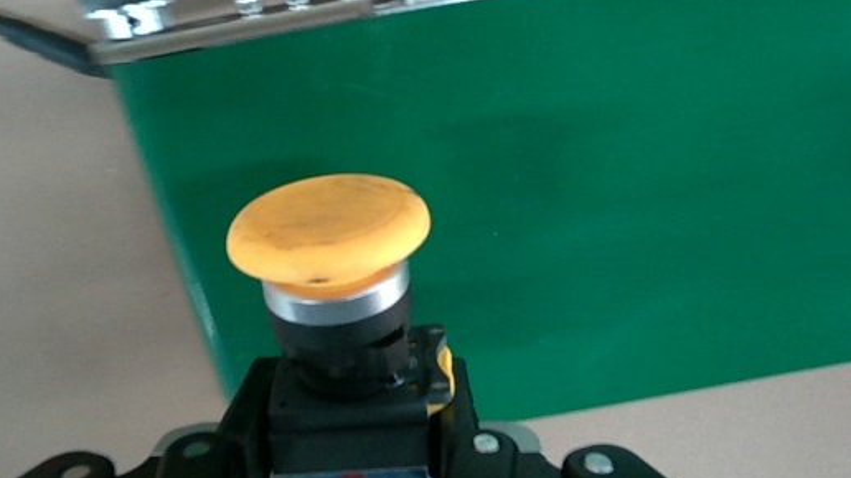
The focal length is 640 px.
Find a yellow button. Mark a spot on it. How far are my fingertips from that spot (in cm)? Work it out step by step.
Where the fingertips would meet: pixel (359, 393), depth ≈ 16.4 cm
Yellow button: pixel (322, 236), depth ≈ 11.9 cm
Ahead = object depth - fingertip depth = 11.9 - 16.4 = -4.5 cm
Right of the fingertips ≈ -0.4 cm
Down from the fingertips ≈ -4.7 cm
Distance = √(ahead² + right² + down²) = √((-4.5)² + (-0.4)² + (-4.7)²) = 6.5 cm
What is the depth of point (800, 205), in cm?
20.1
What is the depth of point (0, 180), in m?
0.261
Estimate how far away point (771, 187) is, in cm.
19.8
